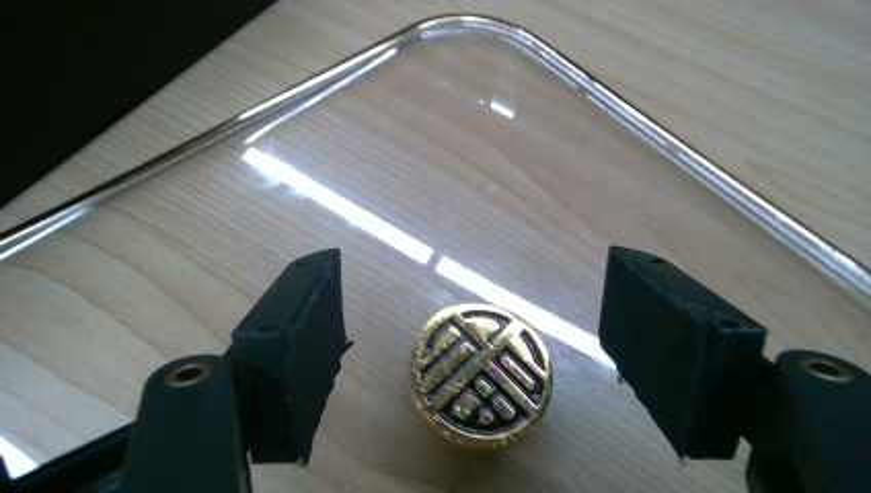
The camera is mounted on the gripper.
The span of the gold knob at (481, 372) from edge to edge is 0.04 metres.
